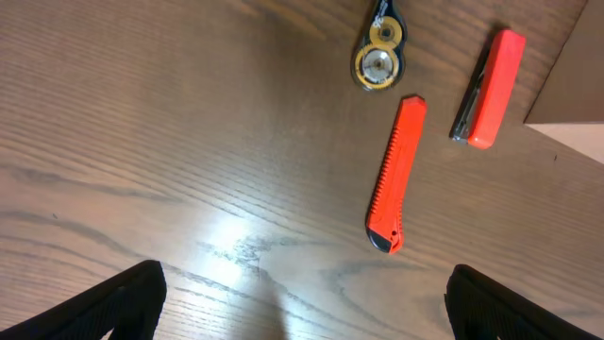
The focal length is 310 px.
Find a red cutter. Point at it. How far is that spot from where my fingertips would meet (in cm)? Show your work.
Where the fingertips would meet: at (300, 279), depth ≈ 9.5 cm
Red cutter: at (384, 218), depth ≈ 28.7 cm
Ahead = object depth - fingertip depth = 28.7 - 9.5 = 19.2 cm
Right of the fingertips ≈ 7.7 cm
Down from the fingertips ≈ 1.1 cm
Distance = √(ahead² + right² + down²) = √(19.2² + 7.7² + 1.1²) = 20.7 cm
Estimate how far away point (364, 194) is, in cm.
29.7
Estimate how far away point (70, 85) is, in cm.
26.8
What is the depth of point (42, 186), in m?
0.28
